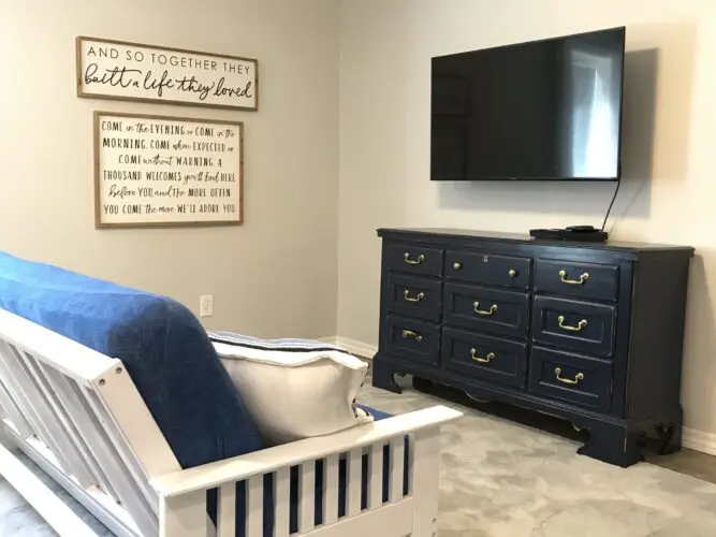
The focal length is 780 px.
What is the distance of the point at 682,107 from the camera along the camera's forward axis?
3.23m

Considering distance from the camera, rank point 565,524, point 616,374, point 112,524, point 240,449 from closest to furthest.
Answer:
point 240,449 → point 112,524 → point 565,524 → point 616,374

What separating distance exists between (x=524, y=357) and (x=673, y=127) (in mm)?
1140

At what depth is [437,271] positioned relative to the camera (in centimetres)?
370

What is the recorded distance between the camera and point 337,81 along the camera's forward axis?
4873mm

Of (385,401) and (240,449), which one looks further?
(385,401)

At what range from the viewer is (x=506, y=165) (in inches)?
146

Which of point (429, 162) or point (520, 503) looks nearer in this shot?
point (520, 503)

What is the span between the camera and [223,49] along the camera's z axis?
4330 millimetres

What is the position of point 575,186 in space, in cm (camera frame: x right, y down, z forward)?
(101, -38, 364)

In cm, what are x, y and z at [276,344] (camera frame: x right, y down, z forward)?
(-17, 16, 165)

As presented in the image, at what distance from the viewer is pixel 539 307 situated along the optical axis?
326cm

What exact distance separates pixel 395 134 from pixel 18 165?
2.06 m

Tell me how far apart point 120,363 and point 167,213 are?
114 inches

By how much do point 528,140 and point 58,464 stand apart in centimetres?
242

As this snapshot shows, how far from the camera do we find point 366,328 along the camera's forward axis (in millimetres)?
4815

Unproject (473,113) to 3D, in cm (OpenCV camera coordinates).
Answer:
(57, -76, 384)

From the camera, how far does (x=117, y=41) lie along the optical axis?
3911 millimetres

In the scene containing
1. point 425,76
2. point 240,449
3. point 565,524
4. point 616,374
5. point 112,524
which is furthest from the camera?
point 425,76

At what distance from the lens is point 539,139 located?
140 inches

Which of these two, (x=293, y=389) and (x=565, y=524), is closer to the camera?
(x=293, y=389)

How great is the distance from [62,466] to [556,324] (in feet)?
6.45

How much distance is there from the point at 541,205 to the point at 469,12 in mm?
1122
